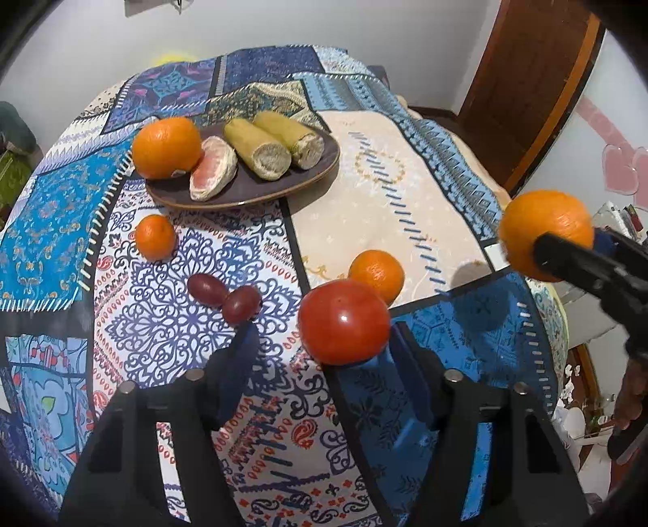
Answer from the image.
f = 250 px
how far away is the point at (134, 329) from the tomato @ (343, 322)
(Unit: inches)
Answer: Around 5.5in.
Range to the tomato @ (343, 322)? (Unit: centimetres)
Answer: 11.0cm from the camera.
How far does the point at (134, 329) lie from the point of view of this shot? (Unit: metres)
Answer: I'd estimate 0.128m.
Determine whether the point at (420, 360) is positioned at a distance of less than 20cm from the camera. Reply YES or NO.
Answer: YES.
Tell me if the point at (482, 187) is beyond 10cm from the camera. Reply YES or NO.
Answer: YES.
